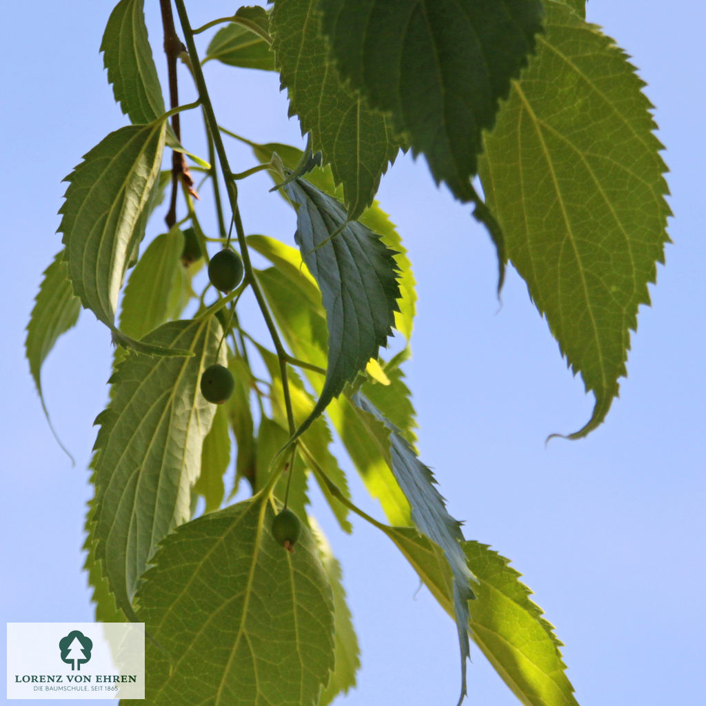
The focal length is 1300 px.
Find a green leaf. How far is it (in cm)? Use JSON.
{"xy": [150, 450], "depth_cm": 30.8}
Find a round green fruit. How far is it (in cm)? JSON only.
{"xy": [225, 270], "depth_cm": 30.0}
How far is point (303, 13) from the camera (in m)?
0.238
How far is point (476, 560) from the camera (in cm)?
30.8
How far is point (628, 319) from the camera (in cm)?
25.0
